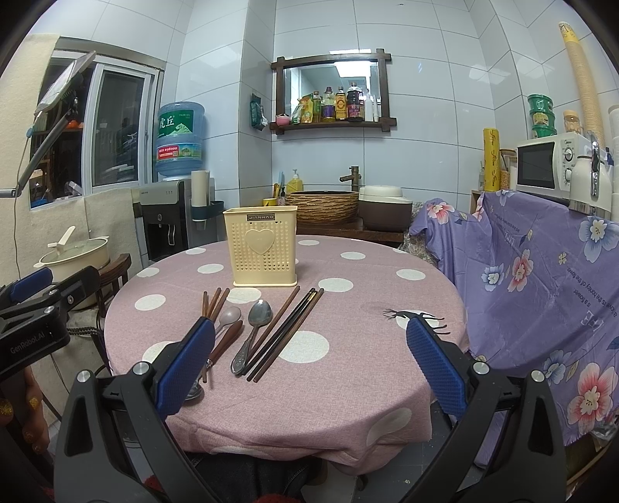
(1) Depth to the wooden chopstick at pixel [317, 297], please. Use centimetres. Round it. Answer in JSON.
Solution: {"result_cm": 42}
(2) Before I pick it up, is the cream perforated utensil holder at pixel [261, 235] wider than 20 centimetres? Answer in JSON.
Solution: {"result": false}
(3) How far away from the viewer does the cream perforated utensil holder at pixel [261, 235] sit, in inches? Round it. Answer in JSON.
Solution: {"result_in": 17}
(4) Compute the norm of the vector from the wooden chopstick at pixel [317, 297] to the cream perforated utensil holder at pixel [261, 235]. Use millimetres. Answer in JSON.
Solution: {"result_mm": 155}
